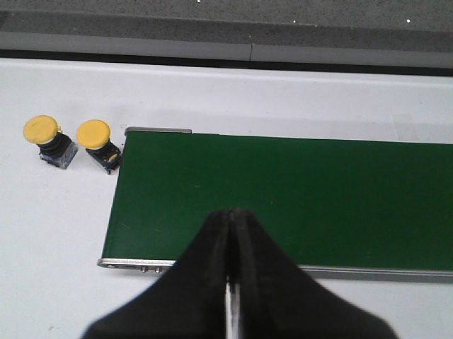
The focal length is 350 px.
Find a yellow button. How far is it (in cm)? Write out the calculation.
Position in the image: (93, 132)
Endpoints: (76, 134), (109, 134)
Span in pixels = 109 - 76 = 33 px
Physical span ≈ 3.6 cm
Distance = focal length · physical span / span in pixels = 350 · 3.6 / 33 = 38.2 cm
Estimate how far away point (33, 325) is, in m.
0.37
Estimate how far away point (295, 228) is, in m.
0.36
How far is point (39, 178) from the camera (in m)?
0.45
